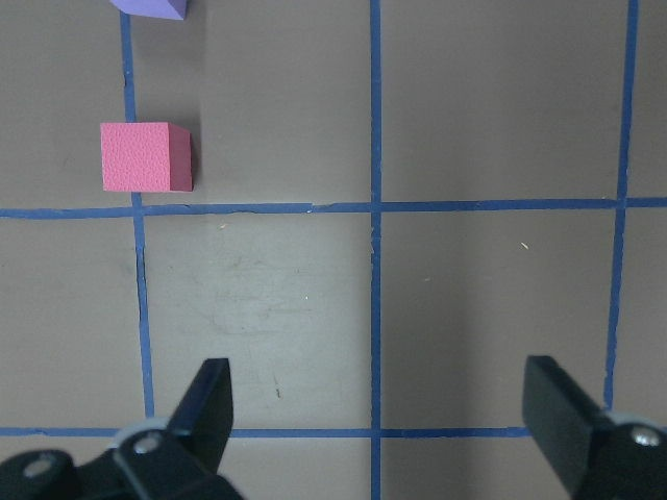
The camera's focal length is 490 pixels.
<question>From what the wrist cam shows, up or down to be dead-on the pinkish-red block near x=144, y=155?</question>
<answer>up</answer>
<question>need to line the fingers up with the pinkish-red block near x=144, y=155, which way, left or right?</question>
<answer>left</answer>
